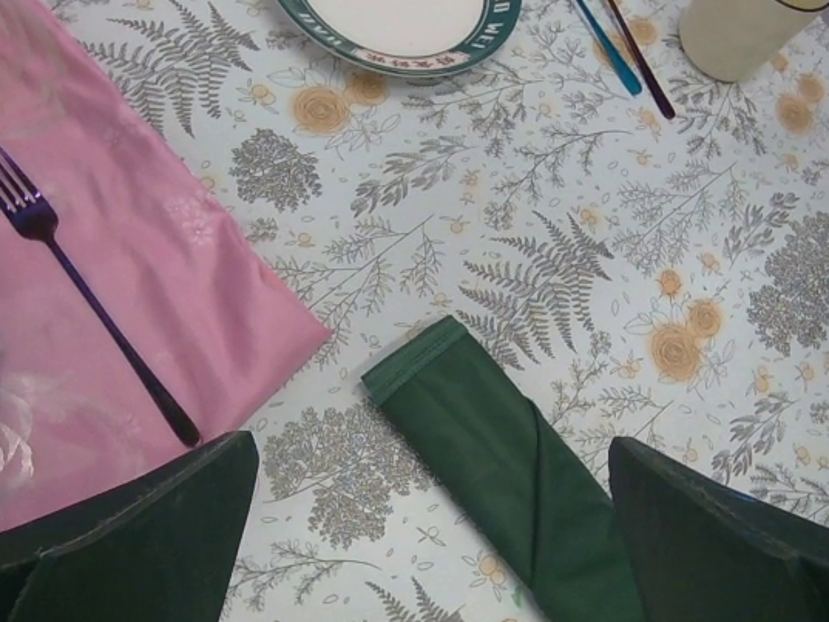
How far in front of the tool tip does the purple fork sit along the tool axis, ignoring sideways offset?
23.0 centimeters.
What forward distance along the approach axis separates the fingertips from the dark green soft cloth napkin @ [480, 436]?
13.1 centimeters.
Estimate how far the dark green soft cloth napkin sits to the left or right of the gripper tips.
Right by 2.9 centimeters.
